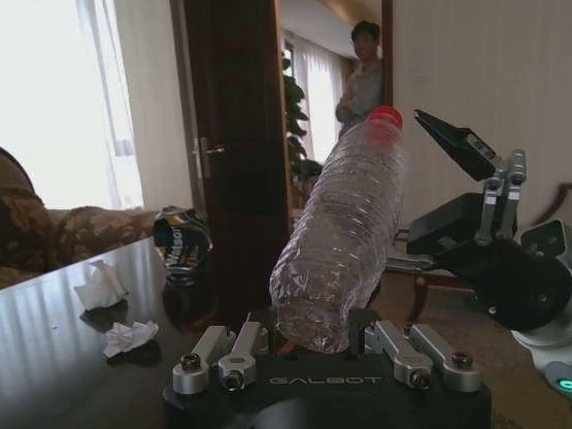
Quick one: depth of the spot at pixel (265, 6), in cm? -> 271 centimetres
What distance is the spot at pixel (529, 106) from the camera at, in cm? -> 220 centimetres
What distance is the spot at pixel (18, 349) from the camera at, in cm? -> 42 centimetres
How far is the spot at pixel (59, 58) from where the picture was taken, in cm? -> 259 centimetres
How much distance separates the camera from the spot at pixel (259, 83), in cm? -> 272 centimetres
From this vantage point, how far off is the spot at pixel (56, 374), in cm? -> 37 centimetres
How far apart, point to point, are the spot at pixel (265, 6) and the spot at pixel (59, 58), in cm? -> 136 centimetres
